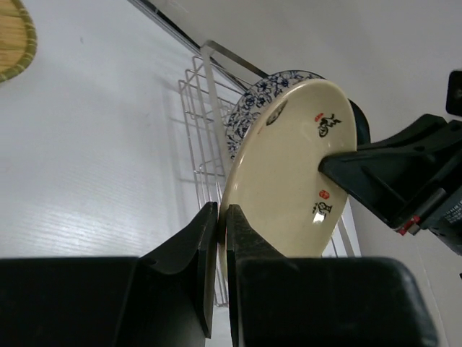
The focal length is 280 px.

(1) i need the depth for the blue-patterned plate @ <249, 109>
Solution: 523 mm.
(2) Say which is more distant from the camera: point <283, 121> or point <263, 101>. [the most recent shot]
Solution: Point <263, 101>.
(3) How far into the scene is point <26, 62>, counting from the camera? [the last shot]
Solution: 302 mm.
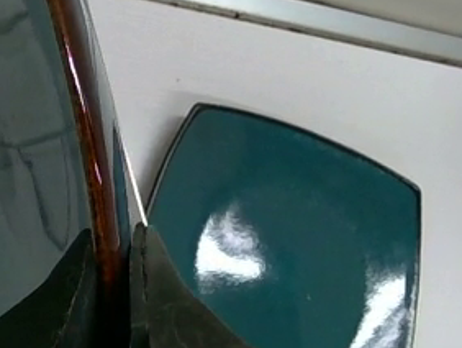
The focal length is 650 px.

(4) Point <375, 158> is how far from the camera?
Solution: 469 mm.
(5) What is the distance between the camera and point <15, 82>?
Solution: 159 mm.
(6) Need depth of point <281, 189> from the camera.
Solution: 400 mm.
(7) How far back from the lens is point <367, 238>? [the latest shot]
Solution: 419 mm.
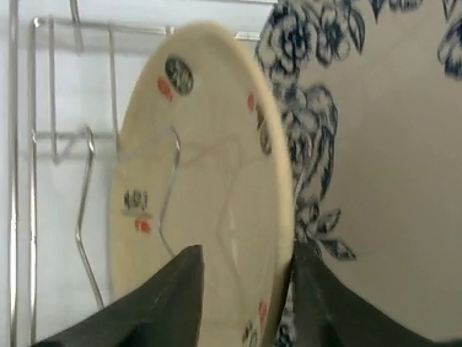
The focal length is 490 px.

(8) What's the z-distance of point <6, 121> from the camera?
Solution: 266 mm.
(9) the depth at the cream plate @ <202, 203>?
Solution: 196 mm.
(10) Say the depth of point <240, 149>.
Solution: 171 mm.
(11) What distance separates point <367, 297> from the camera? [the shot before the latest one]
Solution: 411 mm.
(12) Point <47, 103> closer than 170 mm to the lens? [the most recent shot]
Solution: No.
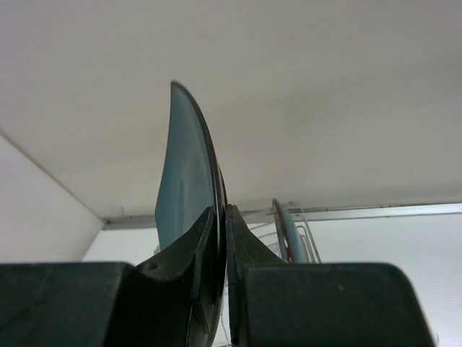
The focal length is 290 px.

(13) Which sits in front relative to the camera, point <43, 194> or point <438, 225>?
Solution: Point <438, 225>.
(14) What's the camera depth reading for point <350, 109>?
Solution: 452 mm.
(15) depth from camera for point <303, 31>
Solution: 378 mm.
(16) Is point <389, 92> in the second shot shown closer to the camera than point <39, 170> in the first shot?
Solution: No.
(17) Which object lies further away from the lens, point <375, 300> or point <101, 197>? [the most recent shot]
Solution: Point <101, 197>.
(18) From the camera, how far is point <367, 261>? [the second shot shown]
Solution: 416 mm.
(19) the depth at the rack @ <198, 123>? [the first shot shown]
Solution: 516 mm.
